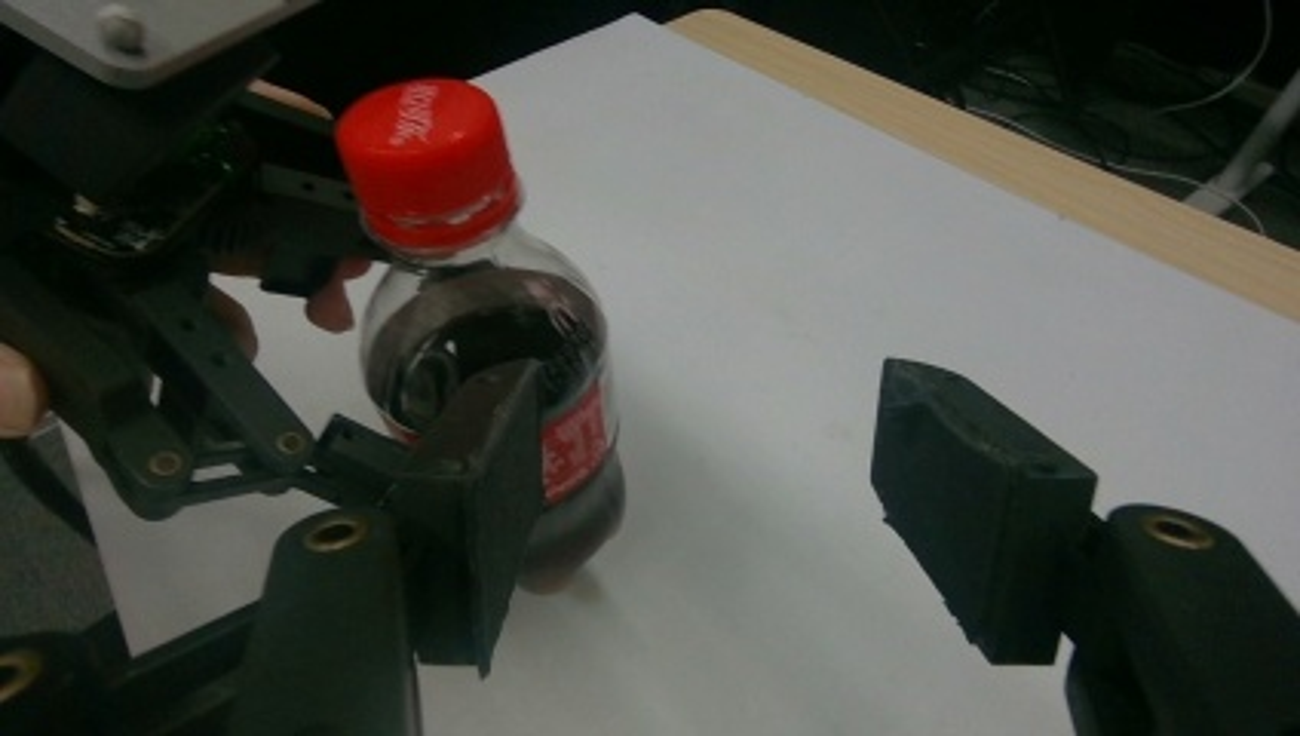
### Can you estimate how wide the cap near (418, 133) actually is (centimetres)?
2.9 centimetres.

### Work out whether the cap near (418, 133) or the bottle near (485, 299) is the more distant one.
The bottle.

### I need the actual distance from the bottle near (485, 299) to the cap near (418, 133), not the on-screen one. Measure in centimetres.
3.8 centimetres.

